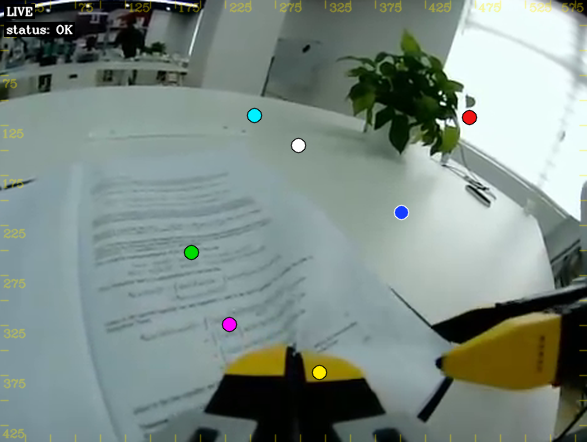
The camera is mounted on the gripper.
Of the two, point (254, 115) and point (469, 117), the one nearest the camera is point (254, 115).
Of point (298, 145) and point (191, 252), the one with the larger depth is point (298, 145).
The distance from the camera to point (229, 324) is 122 millimeters.
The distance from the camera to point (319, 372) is 81 millimeters.
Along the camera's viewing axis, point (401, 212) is 350 millimeters out.
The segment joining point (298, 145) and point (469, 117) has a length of 2139 millimeters.
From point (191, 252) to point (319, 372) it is 110 millimeters.
